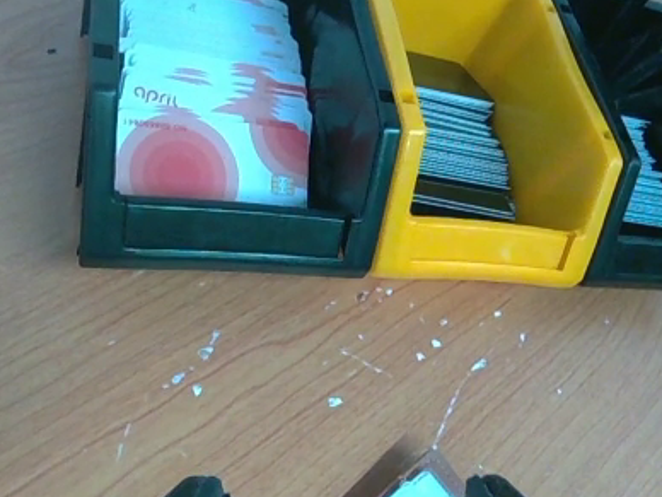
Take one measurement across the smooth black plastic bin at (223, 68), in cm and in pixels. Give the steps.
Real span ≈ 11.9 cm
Edge pixels: (89, 63), (386, 75)
Apparent span = √((386 - 89)² + (75 - 63)²) = 297 px
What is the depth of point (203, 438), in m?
0.260
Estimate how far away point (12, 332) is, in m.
0.252
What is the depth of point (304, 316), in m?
0.304
